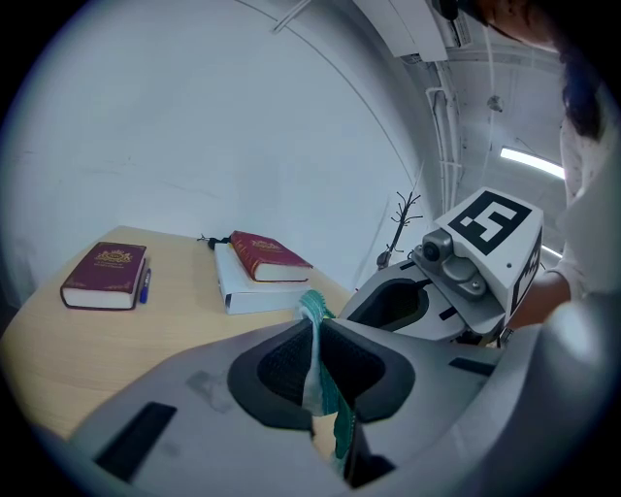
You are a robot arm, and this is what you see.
What's the z-distance of the point at (270, 151) from the camera? A rough figure will do. Tell me briefly.
=> 0.7 metres from the camera.
Looking at this photo, would you say the point at (431, 184) is nearer to the camera than the point at (398, 128)? Yes or no?
=> no
Identify the one closer to the camera: the point at (354, 242) or the point at (213, 177). Tell me briefly.
=> That would be the point at (213, 177).
Is the point at (310, 324) farther from the camera than the point at (370, 270), or is it the other way around? Tell me briefly.
=> I think the point at (370, 270).
I'm wondering how far the point at (431, 184) is from the point at (370, 270). A rough figure will do. Tell me briefly.
=> It comes to 2.5 metres.
